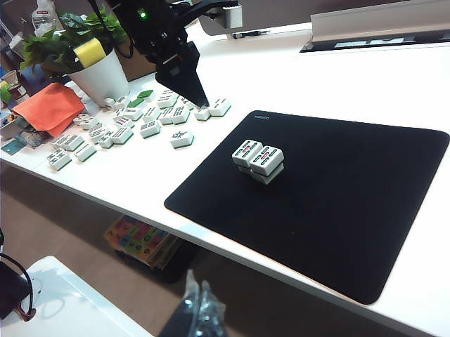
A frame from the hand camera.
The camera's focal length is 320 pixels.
- Width of the orange sheet greater than 9.8 centimeters? Yes or no?
- yes
- I'd like to know which is nearer the camera: the white plant pot or the mat.
- the mat
- If I'm looking through this camera, how far away is the orange sheet?
- ~92.8 centimeters
